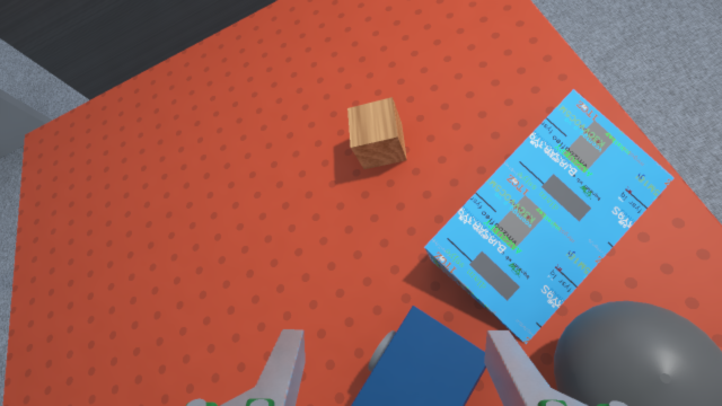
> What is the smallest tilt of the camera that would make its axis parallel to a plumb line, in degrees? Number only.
28
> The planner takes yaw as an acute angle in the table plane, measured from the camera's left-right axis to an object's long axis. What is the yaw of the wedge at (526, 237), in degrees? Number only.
44
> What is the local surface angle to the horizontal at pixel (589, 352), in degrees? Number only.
48
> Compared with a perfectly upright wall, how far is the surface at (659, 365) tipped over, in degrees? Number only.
81
